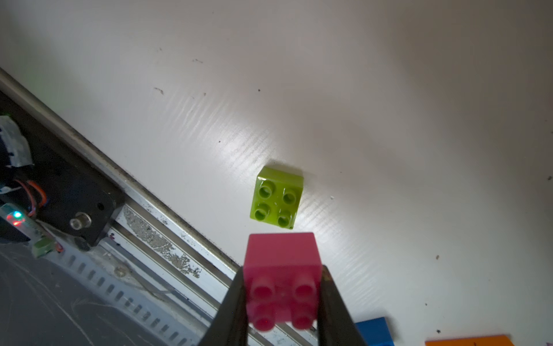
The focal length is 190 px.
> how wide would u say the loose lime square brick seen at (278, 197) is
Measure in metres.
0.032
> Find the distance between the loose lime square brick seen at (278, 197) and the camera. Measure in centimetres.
13.2
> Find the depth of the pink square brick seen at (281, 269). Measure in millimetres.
76
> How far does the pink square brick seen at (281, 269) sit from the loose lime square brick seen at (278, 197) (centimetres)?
5.9
